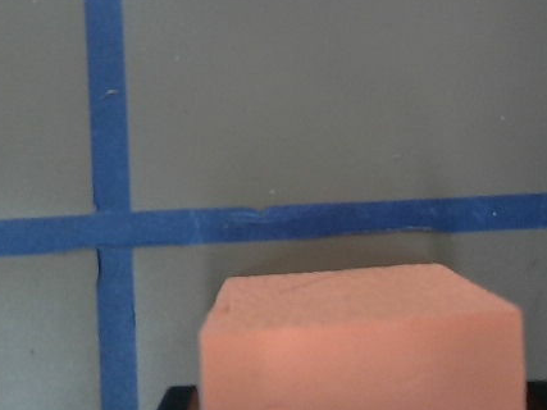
the point at (391, 159) camera depth: 16.6 cm.
measured depth of the point at (320, 199): 16.7 cm.
viewer distance to the point at (288, 132): 16.7 cm.
Euclidean the point at (288, 132)–the point at (313, 341): 7.2 cm.
